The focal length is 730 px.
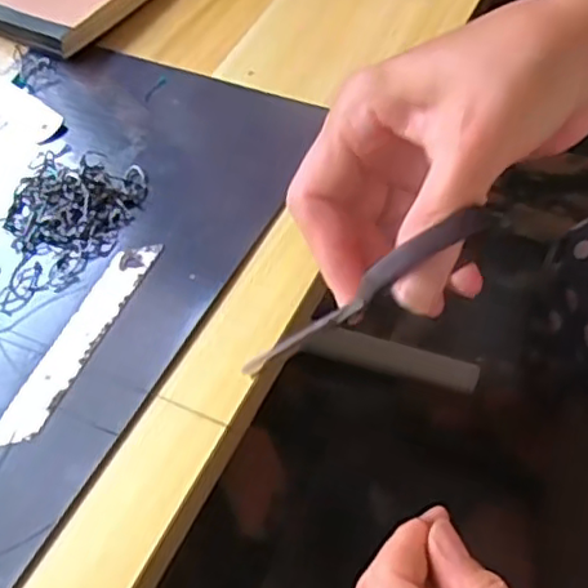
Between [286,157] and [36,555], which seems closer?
[36,555]

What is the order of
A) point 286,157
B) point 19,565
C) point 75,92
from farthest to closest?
point 75,92, point 286,157, point 19,565

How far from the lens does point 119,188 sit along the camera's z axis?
360 mm

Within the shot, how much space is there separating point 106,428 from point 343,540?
0.855m

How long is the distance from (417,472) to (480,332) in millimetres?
249

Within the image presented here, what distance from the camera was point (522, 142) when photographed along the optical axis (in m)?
0.242

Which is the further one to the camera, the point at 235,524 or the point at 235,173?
the point at 235,524

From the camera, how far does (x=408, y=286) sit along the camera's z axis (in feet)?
0.766

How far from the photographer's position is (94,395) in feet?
0.987

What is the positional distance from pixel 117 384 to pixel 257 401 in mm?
56

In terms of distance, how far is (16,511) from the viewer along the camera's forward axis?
28.0 centimetres

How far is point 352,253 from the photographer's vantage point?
0.896ft

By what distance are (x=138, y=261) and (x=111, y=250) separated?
0.017 metres

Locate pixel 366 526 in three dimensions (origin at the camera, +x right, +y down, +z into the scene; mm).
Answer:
(109, 334, 1085)

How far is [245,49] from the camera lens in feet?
1.336

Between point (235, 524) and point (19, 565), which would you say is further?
point (235, 524)

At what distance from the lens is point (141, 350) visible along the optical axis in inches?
12.14

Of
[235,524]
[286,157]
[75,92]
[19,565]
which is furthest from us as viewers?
[235,524]

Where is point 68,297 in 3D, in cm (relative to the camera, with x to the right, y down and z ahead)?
(-9.6, 0.0, 33.3)

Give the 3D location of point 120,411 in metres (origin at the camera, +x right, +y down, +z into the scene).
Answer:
(-0.065, 0.044, 0.294)

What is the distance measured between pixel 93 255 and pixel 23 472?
0.327ft

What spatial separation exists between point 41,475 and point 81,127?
187 mm

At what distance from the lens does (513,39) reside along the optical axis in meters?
0.235
